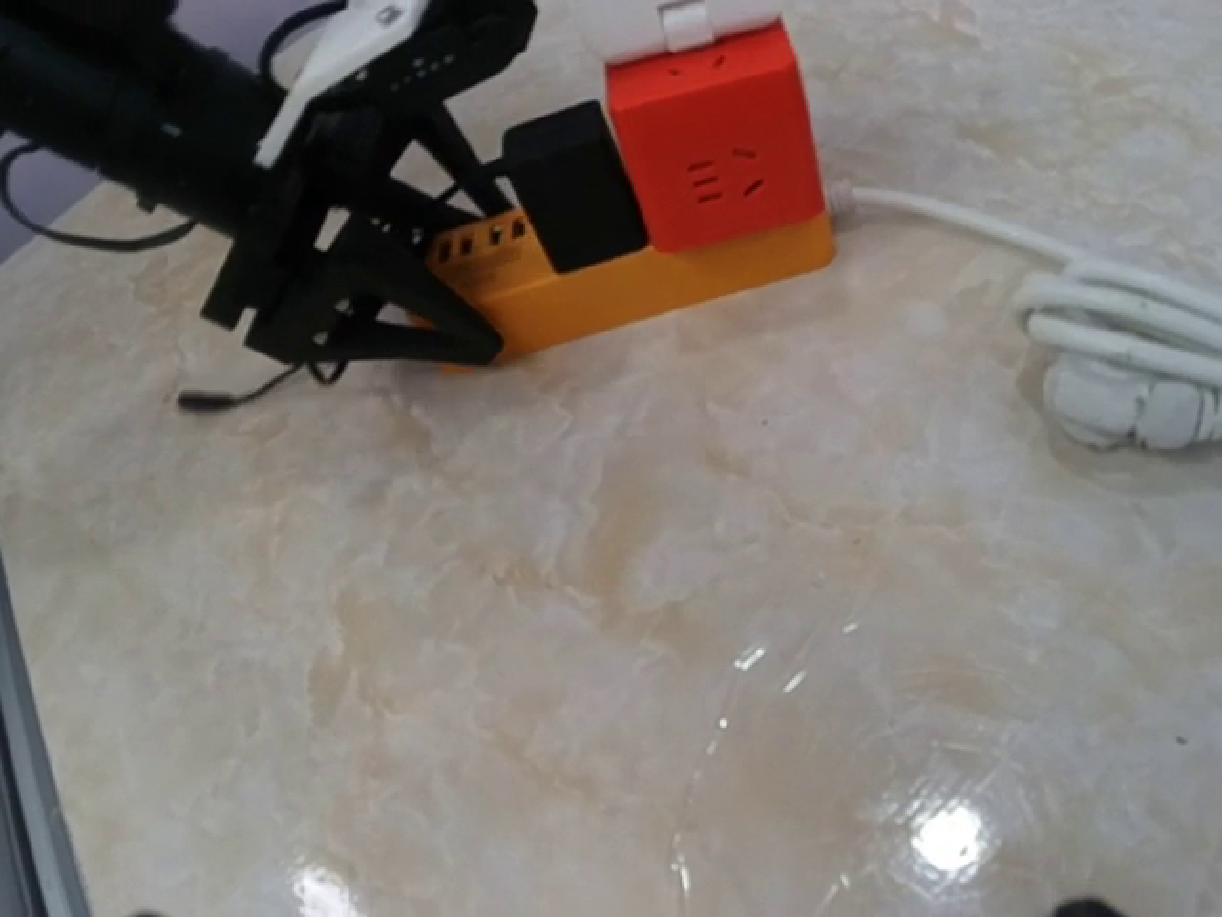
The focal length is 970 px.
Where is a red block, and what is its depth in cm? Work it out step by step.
Location: (711, 119)
Edges: (626, 165), (809, 117)
Apparent size = sqrt((809 - 626)^2 + (165 - 117)^2) = 189 px
Real size: about 6.0 cm
Depth = focal length * real size / apparent size = 970 * 6.0 / 189 = 30.8 cm
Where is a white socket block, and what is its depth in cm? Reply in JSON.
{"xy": [625, 29], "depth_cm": 29.2}
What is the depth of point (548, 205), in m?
0.32
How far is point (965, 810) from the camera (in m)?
0.22
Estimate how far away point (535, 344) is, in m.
0.37
